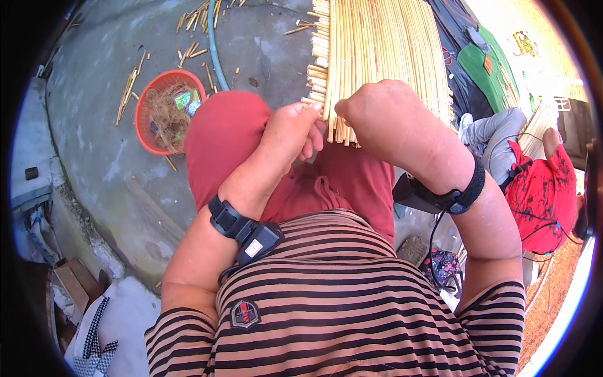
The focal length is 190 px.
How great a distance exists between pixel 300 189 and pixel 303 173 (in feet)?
0.145

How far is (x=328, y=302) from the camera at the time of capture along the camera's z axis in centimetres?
15.7

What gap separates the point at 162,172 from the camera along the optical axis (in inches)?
22.05

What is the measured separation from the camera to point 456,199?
135 millimetres

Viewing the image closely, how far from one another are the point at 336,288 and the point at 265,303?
0.071m

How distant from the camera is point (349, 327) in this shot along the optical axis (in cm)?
13.7

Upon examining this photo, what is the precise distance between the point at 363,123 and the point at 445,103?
1.357ft

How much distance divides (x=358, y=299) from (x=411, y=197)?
4.68 inches

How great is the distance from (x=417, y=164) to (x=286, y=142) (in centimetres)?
14.1

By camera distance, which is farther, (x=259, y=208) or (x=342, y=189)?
(x=342, y=189)

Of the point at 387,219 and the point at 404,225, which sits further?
the point at 404,225

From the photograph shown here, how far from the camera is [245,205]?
0.726 ft

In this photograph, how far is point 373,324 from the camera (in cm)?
13.8

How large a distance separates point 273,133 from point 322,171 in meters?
0.199

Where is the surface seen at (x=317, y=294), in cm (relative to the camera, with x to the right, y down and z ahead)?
(1.1, 10.1, 16.4)

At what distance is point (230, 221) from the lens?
21.4cm

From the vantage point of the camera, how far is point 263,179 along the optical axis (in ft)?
0.716

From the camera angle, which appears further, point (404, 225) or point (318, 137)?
point (404, 225)

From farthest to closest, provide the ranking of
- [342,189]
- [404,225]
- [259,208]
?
[404,225]
[342,189]
[259,208]

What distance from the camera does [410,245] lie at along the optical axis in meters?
0.784

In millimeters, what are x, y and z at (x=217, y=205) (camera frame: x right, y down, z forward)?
(-107, 21, 217)

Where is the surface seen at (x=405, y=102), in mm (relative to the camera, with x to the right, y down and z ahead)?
(89, -77, 143)

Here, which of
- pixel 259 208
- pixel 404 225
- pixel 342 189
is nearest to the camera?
pixel 259 208
